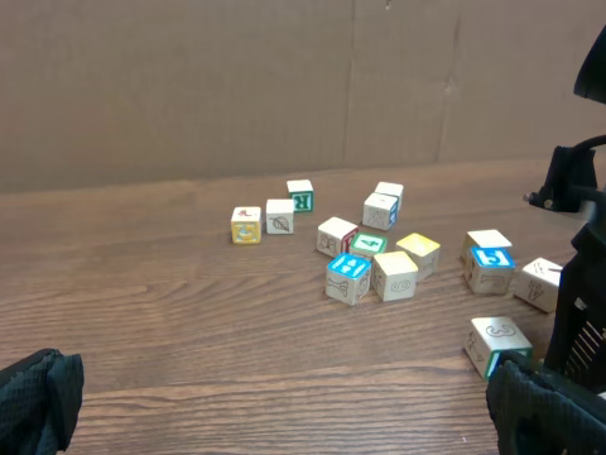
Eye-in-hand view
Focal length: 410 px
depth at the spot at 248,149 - 0.62 meters.
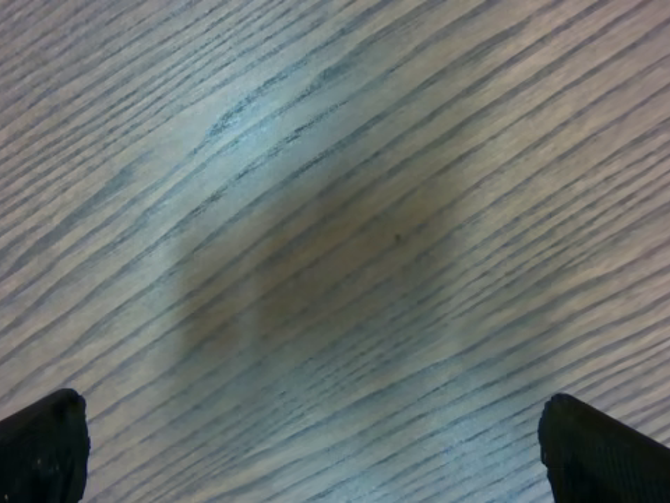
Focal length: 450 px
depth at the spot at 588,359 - 0.18 meters.
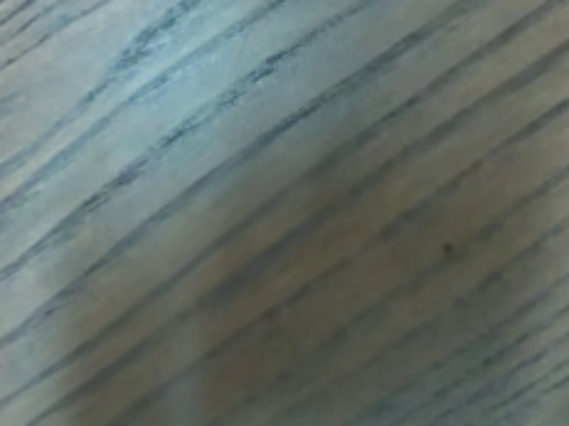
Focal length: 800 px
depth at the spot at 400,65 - 0.17 meters.
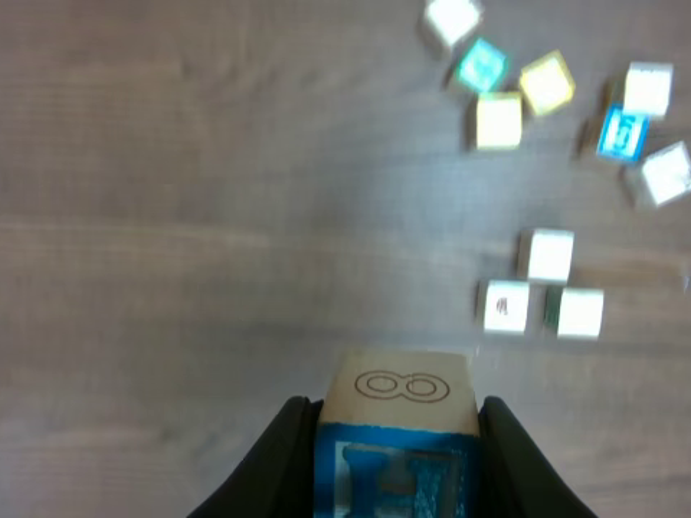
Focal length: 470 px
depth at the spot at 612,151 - 0.31 meters.
